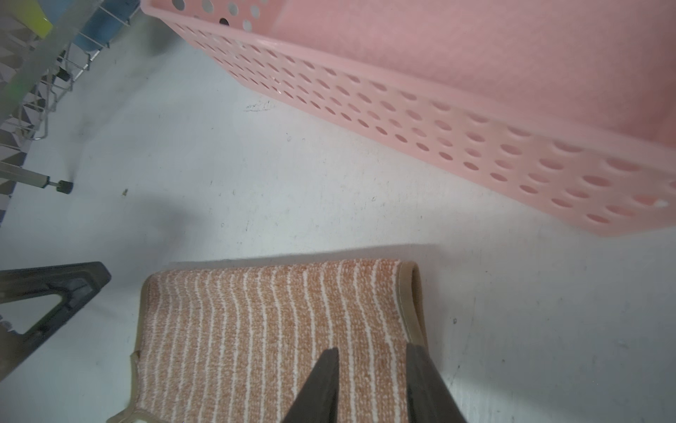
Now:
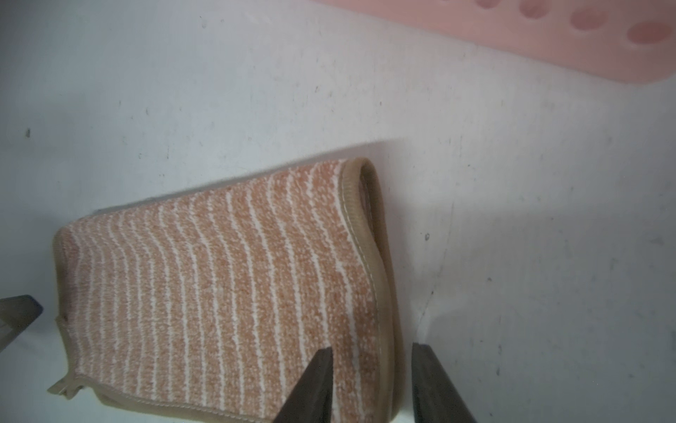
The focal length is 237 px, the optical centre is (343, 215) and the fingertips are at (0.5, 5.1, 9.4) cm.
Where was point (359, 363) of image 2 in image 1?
[400, 420]
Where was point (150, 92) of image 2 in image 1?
[237, 178]
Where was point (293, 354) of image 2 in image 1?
[344, 408]
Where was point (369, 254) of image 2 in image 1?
[415, 334]
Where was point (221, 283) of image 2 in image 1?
[286, 341]
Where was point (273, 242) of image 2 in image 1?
[335, 312]
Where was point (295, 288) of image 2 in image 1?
[349, 352]
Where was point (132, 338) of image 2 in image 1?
[196, 379]
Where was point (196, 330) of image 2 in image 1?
[259, 378]
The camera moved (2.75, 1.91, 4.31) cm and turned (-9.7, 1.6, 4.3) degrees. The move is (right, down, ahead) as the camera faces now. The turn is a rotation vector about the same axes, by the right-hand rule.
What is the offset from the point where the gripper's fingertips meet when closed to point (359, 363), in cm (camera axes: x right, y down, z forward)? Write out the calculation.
Same point in image 1: (400, 420)
Lens distortion: small
Without the rotation = (400, 420) rotated by (9.7, -1.6, -4.3) degrees = (399, 353)
Shift in x = 399 - 359 = 40 px
Pixels from centre = 399 - 343 = 56 px
Depth = (focal length × move right - pixels from centre × move ahead) / shift = (237 × 2.75 - 56 × 4.31) / 40 = (651.75 - 241.36) / 40 = 410.39 / 40 = 10.3 cm
Right of the camera ≈ 0.7 cm
Down from the camera ≈ 6.0 cm
From the fingertips = (right, down, depth) - fingertips = (0.7, 6.0, 10.3) - (0.5, 5.1, 9.4) = (0.2, 0.9, 0.9) cm
If I closed now, would that point be between the fingertips? maybe
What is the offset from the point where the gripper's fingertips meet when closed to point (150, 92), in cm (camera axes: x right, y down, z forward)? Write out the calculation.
Same point in image 1: (237, 178)
Lens distortion: small
Without the rotation = (237, 178) rotated by (9.7, -1.6, -4.3) degrees = (220, 144)
Shift in x = 220 - 150 = 70 px
Pixels from centre = 220 - 343 = -123 px
Depth = (focal length × move right - pixels from centre × move ahead) / shift = (237 × 2.75 - (-123) × 4.31) / 70 = (651.75 - (-530.13)) / 70 = 1181.88 / 70 = 16.9 cm
Right of the camera ≈ -13.8 cm
Down from the camera ≈ -8.2 cm
From the fingertips = (right, down, depth) - fingertips = (-13.8, -8.2, 16.9) - (0.5, 5.1, 9.4) = (-14.3, -13.3, 7.5) cm
If I closed now, would that point be between the fingertips? no
